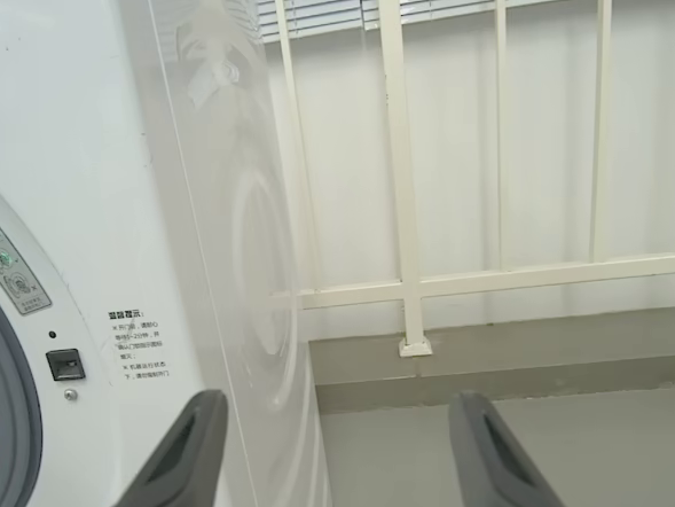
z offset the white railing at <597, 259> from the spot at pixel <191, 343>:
0.93m
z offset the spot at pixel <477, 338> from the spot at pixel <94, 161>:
1.04m
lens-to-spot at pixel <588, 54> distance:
1.27m
